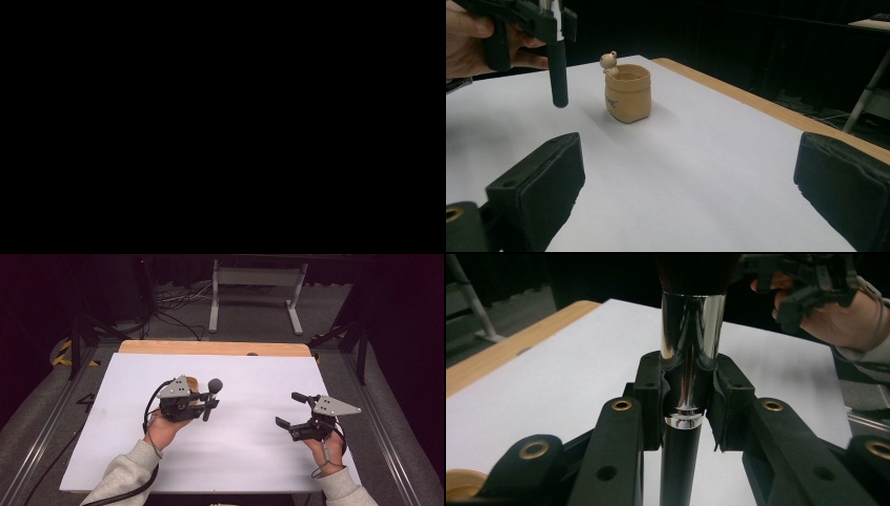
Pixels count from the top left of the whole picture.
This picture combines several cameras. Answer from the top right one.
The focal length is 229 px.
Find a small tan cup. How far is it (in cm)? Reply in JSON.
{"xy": [627, 94], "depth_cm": 35.2}
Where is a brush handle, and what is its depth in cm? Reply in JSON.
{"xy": [557, 73], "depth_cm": 23.2}
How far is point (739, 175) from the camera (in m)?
0.291
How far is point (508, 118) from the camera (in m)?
0.375
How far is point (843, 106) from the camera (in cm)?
178.8
